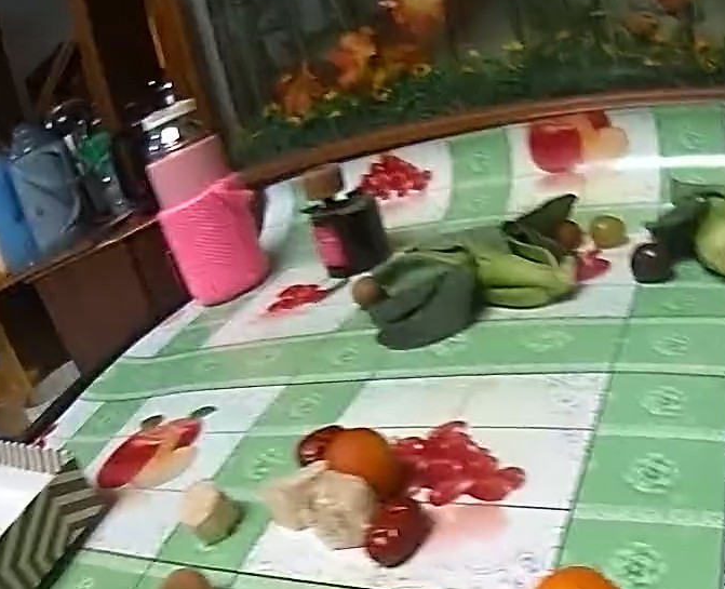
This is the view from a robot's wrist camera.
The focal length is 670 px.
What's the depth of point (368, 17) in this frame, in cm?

Its depth is about 136.4 centimeters.

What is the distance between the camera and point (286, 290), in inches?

About 23.1 inches from the camera.

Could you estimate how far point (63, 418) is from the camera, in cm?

51.4 centimeters from the camera.

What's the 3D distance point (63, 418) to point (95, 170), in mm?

Straight line: 1373 millimeters.

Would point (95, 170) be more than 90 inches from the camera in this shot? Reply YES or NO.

NO

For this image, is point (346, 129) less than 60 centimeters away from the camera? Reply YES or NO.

NO

